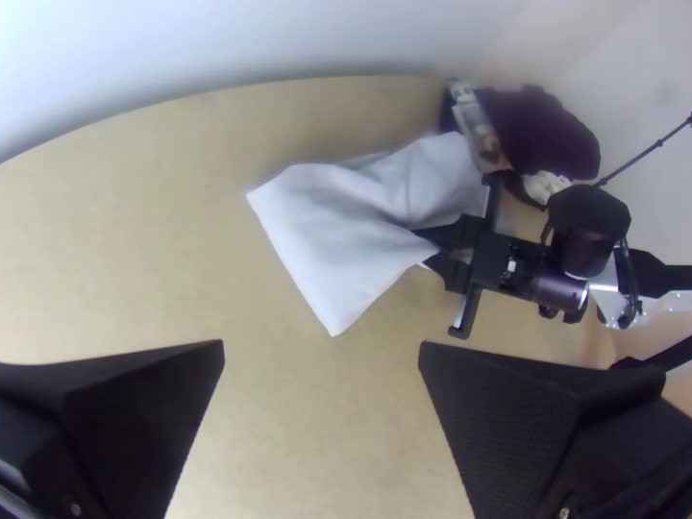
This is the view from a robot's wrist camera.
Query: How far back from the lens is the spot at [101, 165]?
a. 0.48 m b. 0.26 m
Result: b. 0.26 m
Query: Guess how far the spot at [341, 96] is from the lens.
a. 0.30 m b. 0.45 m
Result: b. 0.45 m
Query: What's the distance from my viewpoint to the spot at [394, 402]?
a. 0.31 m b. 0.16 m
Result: a. 0.31 m
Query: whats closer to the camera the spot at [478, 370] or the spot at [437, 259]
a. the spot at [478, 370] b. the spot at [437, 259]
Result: a. the spot at [478, 370]
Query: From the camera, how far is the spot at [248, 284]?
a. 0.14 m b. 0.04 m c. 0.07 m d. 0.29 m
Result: d. 0.29 m
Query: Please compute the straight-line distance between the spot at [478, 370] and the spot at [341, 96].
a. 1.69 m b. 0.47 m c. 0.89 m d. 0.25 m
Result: b. 0.47 m
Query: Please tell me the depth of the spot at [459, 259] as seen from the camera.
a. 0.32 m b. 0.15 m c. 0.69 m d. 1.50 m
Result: a. 0.32 m
